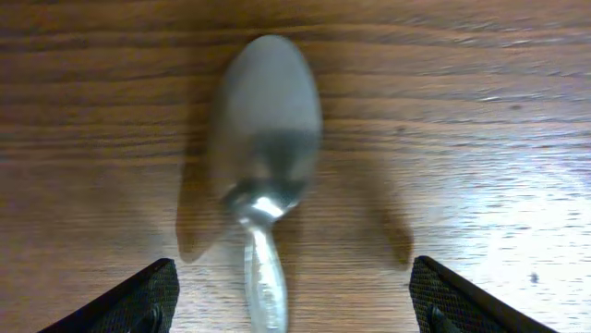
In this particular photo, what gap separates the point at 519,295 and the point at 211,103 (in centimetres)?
12.0

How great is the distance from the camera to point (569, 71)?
0.074 meters

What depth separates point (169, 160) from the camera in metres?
0.088

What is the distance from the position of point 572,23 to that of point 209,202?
0.104 m

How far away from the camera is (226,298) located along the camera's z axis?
109 mm

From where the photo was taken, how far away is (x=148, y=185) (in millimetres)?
91

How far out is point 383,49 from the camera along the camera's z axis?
7.3cm

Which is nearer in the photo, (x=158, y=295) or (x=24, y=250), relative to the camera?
(x=158, y=295)

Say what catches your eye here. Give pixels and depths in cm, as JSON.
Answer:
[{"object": "loose spoon", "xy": [268, 158], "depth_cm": 7.4}]

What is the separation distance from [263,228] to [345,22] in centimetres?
5.7

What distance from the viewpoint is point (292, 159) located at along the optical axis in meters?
0.076

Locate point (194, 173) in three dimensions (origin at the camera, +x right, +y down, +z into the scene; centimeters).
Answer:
(-3.0, 0.2, 8.9)

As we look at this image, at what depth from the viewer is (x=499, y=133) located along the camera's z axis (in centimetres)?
8.0

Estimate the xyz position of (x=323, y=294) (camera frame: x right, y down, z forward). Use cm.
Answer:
(1.0, 4.5, 10.7)

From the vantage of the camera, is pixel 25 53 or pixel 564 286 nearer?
pixel 25 53

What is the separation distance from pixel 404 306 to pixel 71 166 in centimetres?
11.9

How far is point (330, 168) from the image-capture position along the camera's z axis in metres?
0.087
